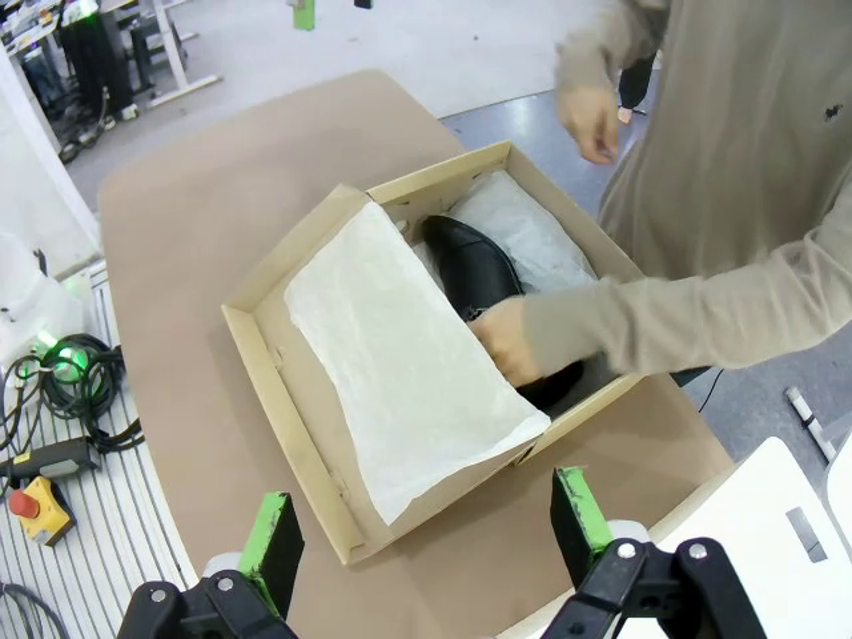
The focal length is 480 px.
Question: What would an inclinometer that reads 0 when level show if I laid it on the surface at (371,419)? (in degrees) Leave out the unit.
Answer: 33

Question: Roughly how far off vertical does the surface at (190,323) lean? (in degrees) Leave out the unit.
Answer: 90

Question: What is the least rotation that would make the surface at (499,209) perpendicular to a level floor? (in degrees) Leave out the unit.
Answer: 74

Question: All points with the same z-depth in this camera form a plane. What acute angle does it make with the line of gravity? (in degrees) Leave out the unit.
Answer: 59

